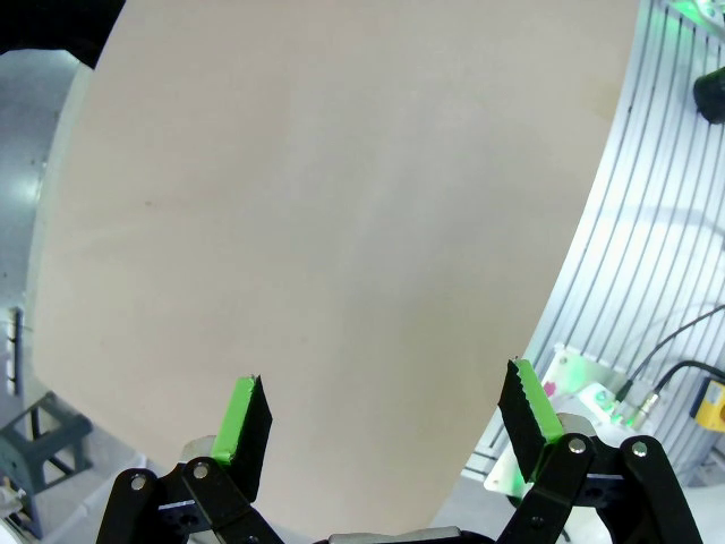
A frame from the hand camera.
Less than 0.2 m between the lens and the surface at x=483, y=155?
no

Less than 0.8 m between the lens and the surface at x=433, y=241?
yes

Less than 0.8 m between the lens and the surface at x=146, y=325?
yes

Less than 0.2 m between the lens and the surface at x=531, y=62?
no

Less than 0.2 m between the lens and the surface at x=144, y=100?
no

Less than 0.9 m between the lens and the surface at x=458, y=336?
yes

